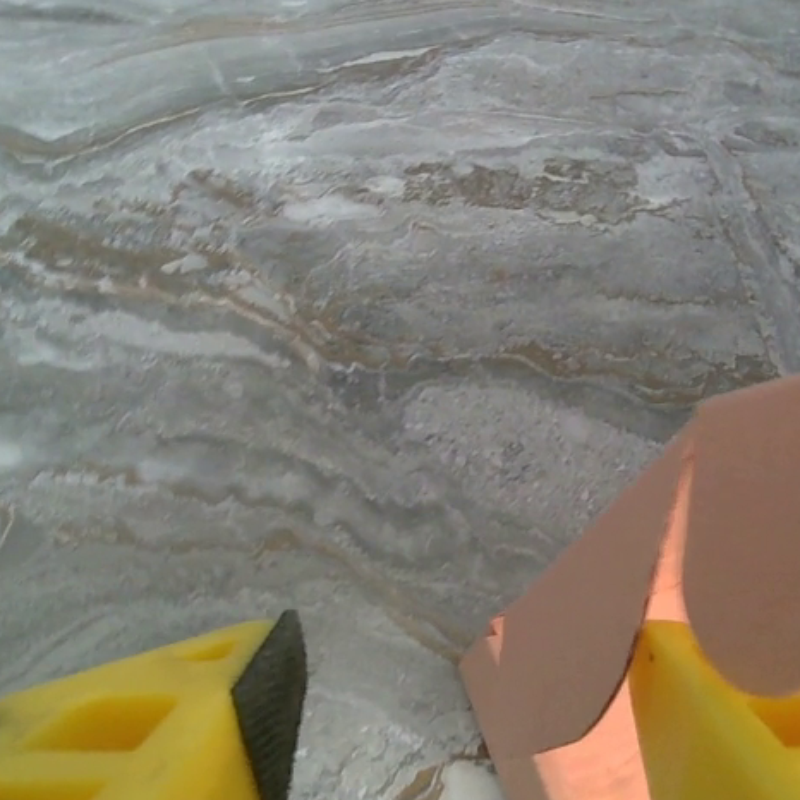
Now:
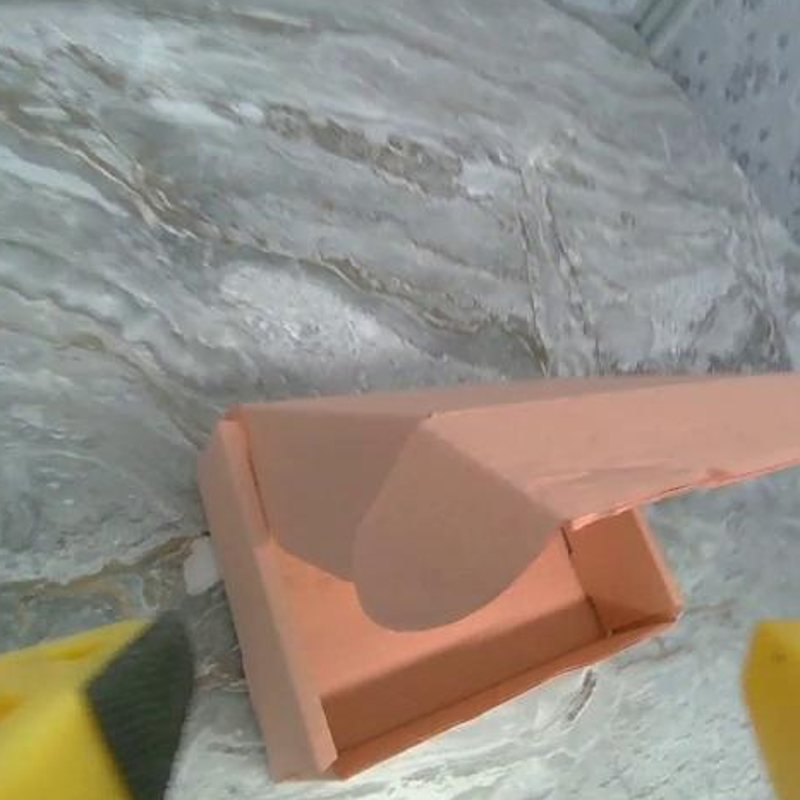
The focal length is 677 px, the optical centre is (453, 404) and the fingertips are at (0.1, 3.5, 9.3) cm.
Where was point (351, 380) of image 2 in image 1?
[572, 503]
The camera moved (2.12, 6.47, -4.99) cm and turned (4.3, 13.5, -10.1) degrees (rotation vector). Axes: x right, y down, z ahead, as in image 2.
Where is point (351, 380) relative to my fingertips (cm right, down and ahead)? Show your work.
In image 1: (572, 503)
Lens distortion: small
With the camera's turn undone = (572, 503) rotated by (-4.3, -13.5, 10.1) degrees = (389, 560)
Shift in y = 560 - 380 = 180 px
Pixels from centre = 560 - 404 = 156 px
Depth = (focal length * move down - pixels from centre * move ahead) / shift = (677 * 6.47 - 156 * (-4.99)) / 180 = (4380.19 - (-778.44)) / 180 = 5158.63 / 180 = 28.7 cm
Right of the camera = (x - centre x) * depth / focal length = (351 - 453) * 28.7 / 677 = -4.3 cm
Down from the camera = (y - centre y) * depth / focal length = (380 - 404) * 28.7 / 677 = -1.0 cm
From the fingertips = (right, down, depth) - fingertips = (-4.3, -1.0, 28.7) - (0.1, 3.5, 9.3) = (-4.4, -4.5, 19.4) cm
If I closed now, would that point be between the fingertips? no
